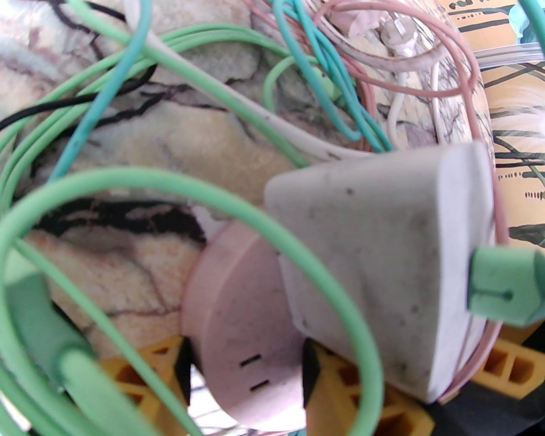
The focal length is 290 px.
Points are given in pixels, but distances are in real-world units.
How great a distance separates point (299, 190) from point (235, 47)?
0.260 feet

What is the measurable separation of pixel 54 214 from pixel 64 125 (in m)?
0.029

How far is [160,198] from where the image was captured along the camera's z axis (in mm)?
96

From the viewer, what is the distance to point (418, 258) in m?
0.040

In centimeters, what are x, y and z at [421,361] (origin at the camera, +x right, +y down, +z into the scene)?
(3.5, 3.0, 4.2)

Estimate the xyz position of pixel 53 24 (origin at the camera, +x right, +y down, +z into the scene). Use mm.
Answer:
(-75, -71, 69)

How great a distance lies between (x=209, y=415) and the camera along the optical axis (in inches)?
4.19

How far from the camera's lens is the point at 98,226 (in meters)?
0.086

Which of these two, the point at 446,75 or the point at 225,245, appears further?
the point at 446,75

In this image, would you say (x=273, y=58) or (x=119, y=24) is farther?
(x=273, y=58)

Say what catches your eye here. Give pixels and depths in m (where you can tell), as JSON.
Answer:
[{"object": "round pink socket", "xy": [239, 305], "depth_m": 0.085}, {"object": "white adapter", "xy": [384, 276]}, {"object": "green cable", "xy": [169, 179]}]

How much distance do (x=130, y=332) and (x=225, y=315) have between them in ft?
0.127

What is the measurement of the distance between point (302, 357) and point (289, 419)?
1.73 inches

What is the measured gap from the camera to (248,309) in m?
0.087

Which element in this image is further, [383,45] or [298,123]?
[383,45]

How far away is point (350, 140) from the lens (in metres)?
0.143

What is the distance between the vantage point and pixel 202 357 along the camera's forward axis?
3.23 inches

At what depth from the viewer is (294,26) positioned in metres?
0.124
